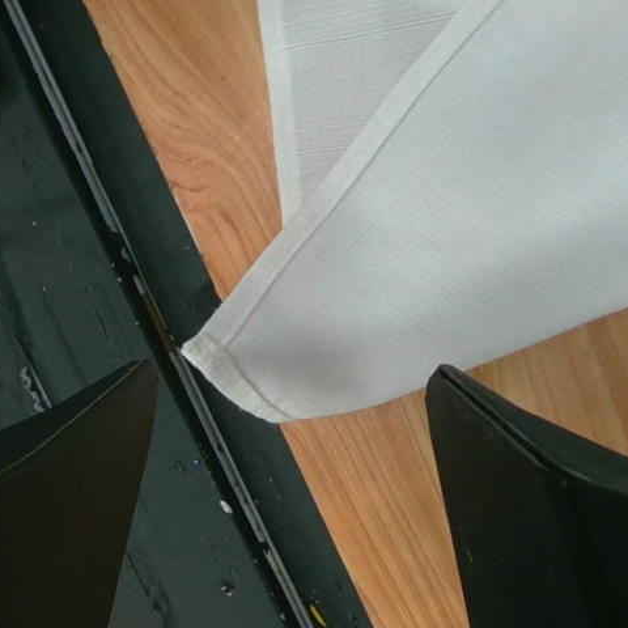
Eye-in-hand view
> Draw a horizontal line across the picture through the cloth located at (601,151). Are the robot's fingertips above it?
no
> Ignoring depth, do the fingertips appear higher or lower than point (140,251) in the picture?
lower
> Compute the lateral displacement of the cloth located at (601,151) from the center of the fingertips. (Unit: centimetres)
right 10.3
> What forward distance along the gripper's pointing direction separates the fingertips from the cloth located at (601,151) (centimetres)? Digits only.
7.6
